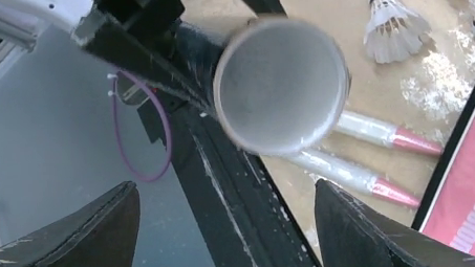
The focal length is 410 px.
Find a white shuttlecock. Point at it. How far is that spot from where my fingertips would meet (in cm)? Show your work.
Where the fingertips would meet: at (225, 185), depth ≈ 14.9 cm
White shuttlecock: at (396, 29), depth ≈ 41.4 cm
Ahead = object depth - fingertip depth = 41.4 - 14.9 = 26.5 cm
Right of the fingertips ≈ 17.0 cm
Down from the fingertips ≈ -12.5 cm
Distance = √(ahead² + right² + down²) = √(26.5² + 17.0² + (-12.5)²) = 33.9 cm
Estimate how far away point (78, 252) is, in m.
0.09
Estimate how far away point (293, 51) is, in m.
0.20
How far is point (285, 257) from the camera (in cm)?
45.8
